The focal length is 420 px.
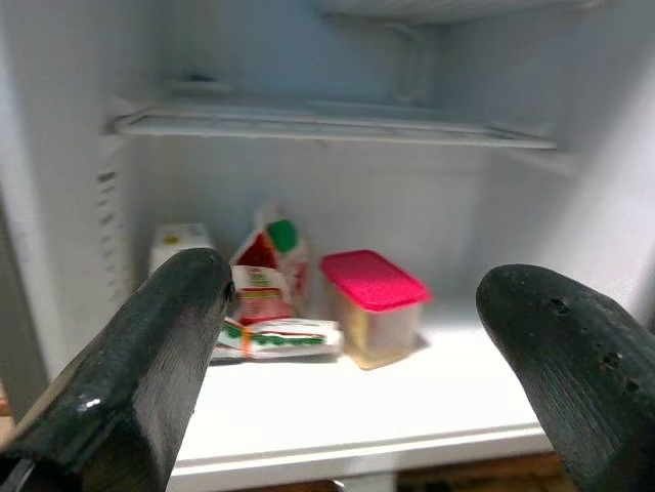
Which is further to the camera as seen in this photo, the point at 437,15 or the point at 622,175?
the point at 437,15

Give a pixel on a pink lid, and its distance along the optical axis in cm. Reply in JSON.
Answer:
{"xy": [375, 308], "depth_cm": 32.0}

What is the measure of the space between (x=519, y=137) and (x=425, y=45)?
0.636 feet

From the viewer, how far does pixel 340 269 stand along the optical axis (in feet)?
1.208

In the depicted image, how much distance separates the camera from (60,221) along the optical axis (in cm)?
20.8

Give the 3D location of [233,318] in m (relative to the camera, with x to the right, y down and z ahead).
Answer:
(-0.076, 0.061, 0.337)

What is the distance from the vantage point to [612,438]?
0.062 metres

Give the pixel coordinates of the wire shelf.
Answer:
(329, 123)

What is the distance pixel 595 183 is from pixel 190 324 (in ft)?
1.066

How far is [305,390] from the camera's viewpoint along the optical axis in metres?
0.321

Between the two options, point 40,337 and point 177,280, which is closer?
point 177,280

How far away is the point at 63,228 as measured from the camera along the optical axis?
21.1 cm

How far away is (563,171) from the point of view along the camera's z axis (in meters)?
0.333

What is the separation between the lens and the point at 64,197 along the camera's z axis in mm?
211

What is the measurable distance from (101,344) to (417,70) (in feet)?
1.682

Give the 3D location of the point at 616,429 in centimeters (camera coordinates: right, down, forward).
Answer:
(4.3, 2.8, 6.2)

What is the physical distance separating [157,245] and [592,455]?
30.3 centimetres

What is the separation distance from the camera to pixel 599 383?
0.064 metres

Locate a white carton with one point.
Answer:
(175,244)

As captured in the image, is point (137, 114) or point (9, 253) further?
point (137, 114)
